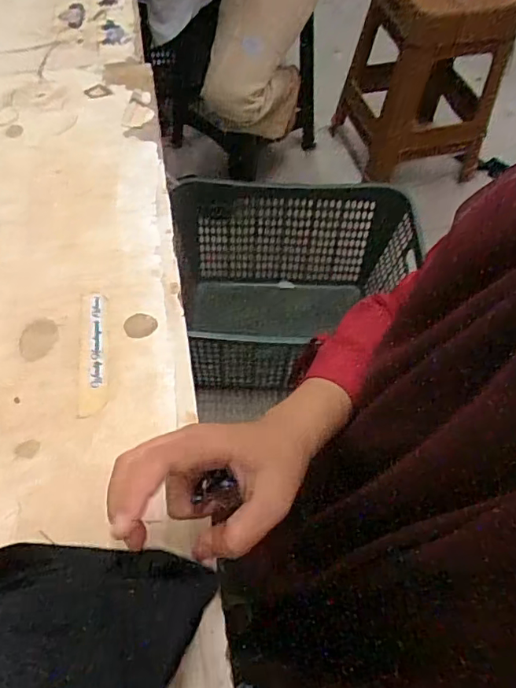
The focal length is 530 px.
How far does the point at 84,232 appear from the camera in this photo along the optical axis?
1.612ft

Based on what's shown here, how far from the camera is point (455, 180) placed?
1.60 metres

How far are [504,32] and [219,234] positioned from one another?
2.730ft

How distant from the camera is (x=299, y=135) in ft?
5.49

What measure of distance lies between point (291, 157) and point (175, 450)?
160.3cm

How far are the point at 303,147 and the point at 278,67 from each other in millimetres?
369

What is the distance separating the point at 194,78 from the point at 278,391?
0.89 metres

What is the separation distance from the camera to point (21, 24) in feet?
2.35

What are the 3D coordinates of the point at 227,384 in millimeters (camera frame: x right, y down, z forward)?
(-68, 91, 1190)

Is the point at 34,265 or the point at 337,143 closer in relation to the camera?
the point at 34,265

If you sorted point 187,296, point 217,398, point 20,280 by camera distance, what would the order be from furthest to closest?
point 187,296, point 217,398, point 20,280

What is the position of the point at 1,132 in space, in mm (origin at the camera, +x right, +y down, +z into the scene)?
(-276, -227, 562)

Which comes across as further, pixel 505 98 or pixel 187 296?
pixel 505 98

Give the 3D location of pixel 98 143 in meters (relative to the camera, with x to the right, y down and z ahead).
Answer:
(-0.168, -0.211, 0.556)

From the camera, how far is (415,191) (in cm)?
157.4

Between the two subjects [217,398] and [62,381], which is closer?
[62,381]

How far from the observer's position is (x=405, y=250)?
117.1 centimetres

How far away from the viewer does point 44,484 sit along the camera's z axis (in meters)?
0.36

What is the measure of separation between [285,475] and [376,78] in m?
1.60

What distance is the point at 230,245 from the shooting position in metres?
1.32

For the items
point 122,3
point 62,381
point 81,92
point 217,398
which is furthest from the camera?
point 217,398

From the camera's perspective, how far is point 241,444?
0.29m

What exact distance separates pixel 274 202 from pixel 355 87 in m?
0.64
